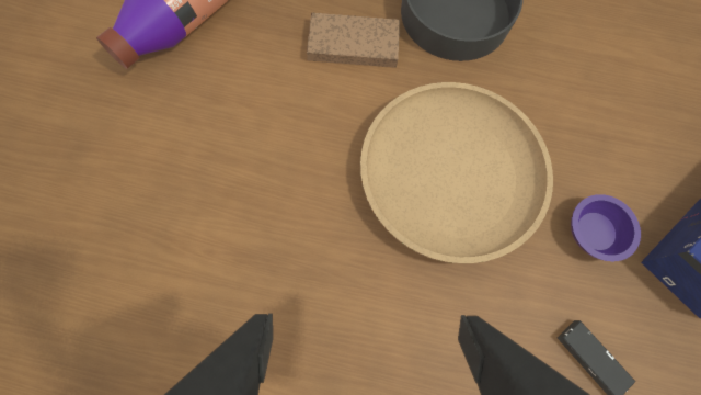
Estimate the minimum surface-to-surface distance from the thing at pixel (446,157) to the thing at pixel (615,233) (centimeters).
2
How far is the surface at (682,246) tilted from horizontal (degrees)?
90
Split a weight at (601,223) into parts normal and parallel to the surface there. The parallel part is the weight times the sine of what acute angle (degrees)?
1
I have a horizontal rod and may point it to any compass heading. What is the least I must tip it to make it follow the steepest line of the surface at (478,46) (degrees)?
90
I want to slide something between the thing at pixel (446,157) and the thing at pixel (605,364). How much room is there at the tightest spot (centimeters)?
7
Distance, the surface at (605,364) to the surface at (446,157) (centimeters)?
19
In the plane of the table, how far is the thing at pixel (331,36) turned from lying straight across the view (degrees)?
4
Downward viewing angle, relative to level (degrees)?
72
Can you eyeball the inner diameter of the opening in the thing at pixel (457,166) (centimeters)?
14
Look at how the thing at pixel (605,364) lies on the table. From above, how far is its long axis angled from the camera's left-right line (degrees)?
51
